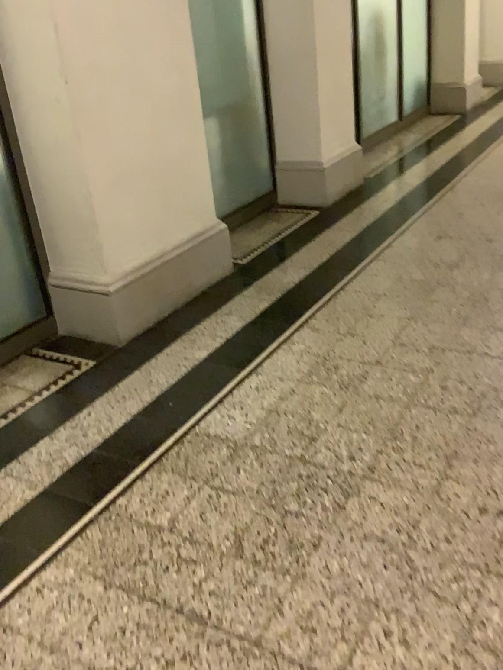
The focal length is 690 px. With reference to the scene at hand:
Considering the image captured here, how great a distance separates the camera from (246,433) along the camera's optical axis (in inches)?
86.5

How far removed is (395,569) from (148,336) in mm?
1579

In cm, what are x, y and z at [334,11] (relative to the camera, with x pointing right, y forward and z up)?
(52, 427, 205)

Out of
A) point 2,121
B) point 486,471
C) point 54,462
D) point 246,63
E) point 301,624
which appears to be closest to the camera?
point 301,624

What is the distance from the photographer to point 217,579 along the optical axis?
168 cm

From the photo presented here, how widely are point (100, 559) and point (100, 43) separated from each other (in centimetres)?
189

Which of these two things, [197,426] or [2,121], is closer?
[197,426]

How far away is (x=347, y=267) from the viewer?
3313 mm

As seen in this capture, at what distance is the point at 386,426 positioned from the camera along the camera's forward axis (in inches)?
84.8

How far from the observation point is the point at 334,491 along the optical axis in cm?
192

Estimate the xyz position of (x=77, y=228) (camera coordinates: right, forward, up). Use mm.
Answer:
(-702, 2787, 430)

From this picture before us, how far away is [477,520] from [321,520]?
0.39 m

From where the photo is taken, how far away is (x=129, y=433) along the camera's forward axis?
226 cm

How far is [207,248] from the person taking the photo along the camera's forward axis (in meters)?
3.35

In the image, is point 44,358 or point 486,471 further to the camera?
point 44,358

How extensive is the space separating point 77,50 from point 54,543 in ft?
5.71

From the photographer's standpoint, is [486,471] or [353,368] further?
[353,368]

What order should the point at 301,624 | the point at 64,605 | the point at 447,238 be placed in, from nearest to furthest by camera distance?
the point at 301,624 → the point at 64,605 → the point at 447,238

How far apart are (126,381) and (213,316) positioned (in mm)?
576

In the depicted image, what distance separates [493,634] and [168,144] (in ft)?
7.66

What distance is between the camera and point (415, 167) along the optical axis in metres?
4.84

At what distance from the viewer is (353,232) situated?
12.3 feet

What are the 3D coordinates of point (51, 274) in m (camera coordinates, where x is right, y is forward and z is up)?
(-0.86, 2.97, 0.26)
